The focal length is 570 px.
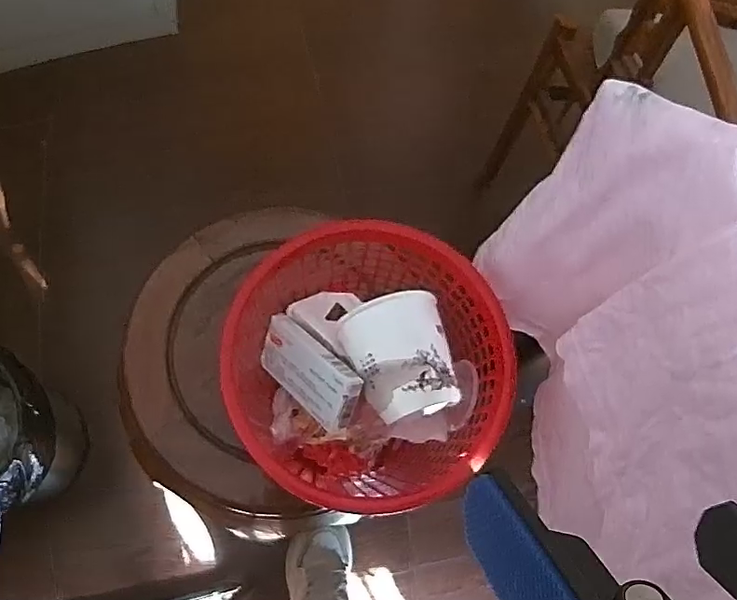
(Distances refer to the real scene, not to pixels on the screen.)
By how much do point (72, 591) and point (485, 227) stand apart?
1.017 m

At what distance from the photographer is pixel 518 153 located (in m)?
1.203

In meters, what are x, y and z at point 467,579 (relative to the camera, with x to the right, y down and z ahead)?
(0.186, 0.459, 0.879)

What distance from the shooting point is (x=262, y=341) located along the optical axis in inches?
17.87

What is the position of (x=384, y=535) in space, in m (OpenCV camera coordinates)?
(0.039, 0.379, 0.887)

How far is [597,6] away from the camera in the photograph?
1.509m

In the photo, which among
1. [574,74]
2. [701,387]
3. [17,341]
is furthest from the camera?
[17,341]

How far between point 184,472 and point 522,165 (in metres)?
0.962

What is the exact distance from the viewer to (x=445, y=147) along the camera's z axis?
1.190 meters

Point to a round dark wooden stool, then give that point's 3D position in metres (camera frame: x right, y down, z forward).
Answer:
(176, 335), at (-0.195, 0.036, 0.562)

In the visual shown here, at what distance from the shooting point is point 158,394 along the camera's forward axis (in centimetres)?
53.9

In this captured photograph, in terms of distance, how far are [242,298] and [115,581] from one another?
0.701 metres

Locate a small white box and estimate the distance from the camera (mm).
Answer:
[311, 368], 420 mm

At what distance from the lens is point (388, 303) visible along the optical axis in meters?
0.410

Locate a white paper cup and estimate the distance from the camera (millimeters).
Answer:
(395, 354), 401 millimeters

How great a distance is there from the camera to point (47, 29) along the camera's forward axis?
104.2 cm

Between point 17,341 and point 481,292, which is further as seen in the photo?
point 17,341

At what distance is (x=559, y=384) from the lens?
399 mm

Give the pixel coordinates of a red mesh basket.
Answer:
(484,307)

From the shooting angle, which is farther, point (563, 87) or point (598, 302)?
point (563, 87)

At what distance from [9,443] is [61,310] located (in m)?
0.300
